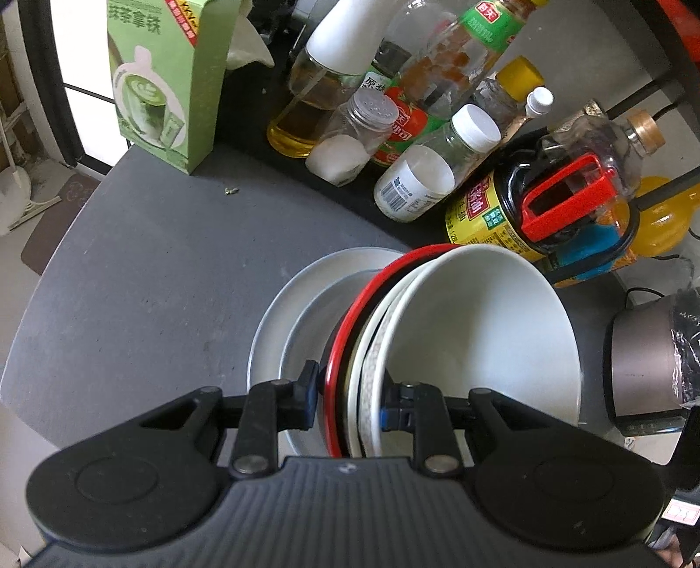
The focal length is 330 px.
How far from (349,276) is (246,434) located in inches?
6.69

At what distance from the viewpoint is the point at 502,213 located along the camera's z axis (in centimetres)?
25.1

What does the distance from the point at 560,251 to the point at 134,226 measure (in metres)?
0.418

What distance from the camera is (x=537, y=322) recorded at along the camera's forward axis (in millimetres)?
177

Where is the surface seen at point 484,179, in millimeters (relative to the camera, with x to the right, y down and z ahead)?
(131, -107, 275)

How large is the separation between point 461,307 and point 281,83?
0.994 feet

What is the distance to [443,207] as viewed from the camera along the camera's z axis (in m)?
0.327

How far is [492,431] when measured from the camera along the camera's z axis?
0.068 meters

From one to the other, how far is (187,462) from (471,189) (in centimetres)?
31.3

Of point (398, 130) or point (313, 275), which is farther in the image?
point (398, 130)

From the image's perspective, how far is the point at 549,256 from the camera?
12.46 inches

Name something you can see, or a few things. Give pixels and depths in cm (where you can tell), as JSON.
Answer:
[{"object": "green tea box", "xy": [162, 78], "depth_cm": 15.1}, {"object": "metal appliance", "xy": [648, 367]}, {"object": "white plate", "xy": [285, 323], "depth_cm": 20.8}]

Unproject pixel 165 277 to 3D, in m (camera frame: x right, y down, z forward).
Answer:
(-0.138, -0.011, 0.221)

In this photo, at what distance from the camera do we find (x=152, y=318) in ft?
0.691

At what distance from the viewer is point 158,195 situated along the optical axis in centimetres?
23.1

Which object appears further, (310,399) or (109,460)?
(310,399)

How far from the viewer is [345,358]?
11.9 cm

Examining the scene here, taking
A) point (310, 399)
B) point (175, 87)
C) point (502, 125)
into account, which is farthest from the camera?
point (502, 125)
